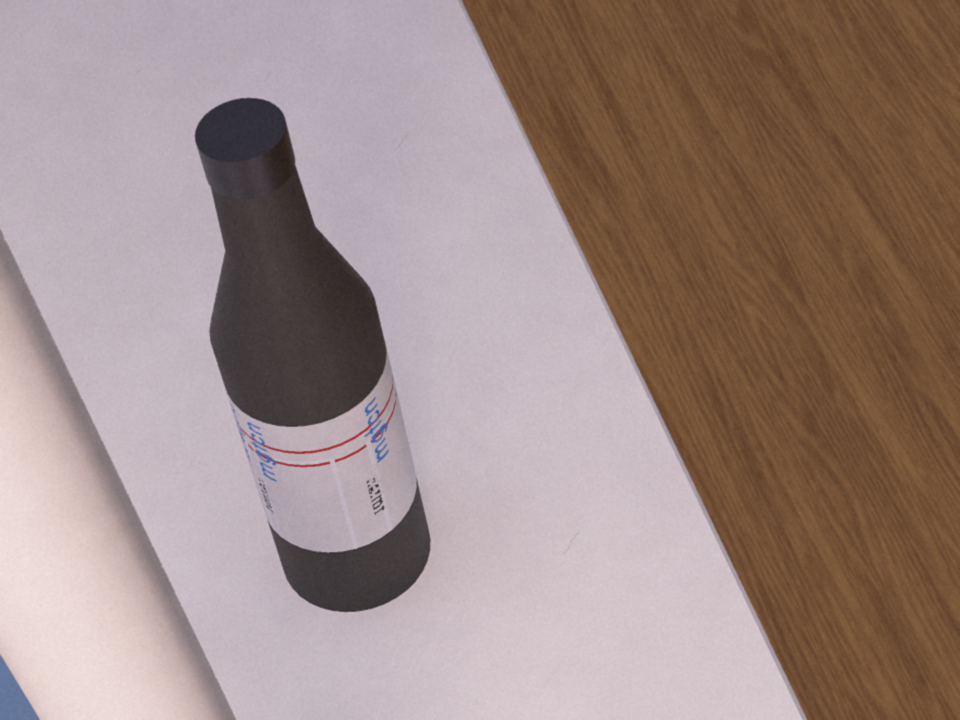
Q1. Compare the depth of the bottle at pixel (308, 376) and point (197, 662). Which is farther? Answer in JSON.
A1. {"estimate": "bottle at pixel (308, 376)"}

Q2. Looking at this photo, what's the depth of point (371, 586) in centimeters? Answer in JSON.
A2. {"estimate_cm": 89.3}

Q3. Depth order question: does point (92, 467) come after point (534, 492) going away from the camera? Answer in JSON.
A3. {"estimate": false}

